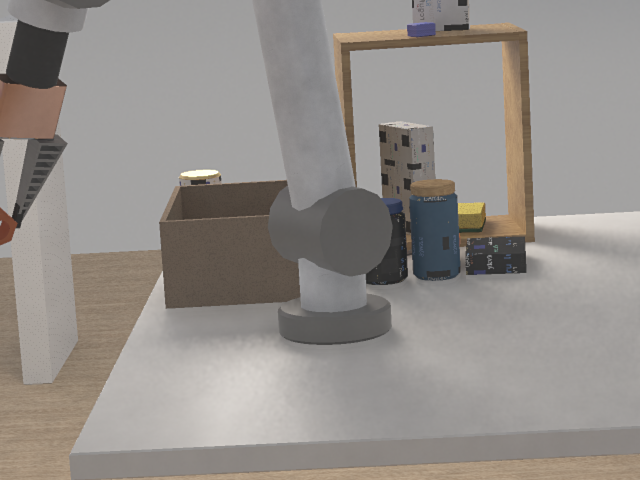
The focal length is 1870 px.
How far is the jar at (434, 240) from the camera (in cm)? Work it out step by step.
Real size ≈ 14.1 cm
Opposite edges: (432, 179), (436, 280)
Apparent size = √((436 − 432)² + (280 − 179)²) = 101 px
Distance = focal length × real size ÷ apparent size = 1870 × 14.1 ÷ 101 = 261.1 cm
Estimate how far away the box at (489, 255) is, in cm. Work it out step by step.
Real size ≈ 8.4 cm
Opposite edges: (465, 256), (525, 254)
Apparent size = √((525 − 465)² + (256 − 254)²) = 60 px
Distance = focal length × real size ÷ apparent size = 1870 × 8.4 ÷ 60 = 261.8 cm
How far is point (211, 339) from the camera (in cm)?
236.1
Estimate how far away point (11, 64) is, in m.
2.002
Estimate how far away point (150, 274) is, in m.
7.013
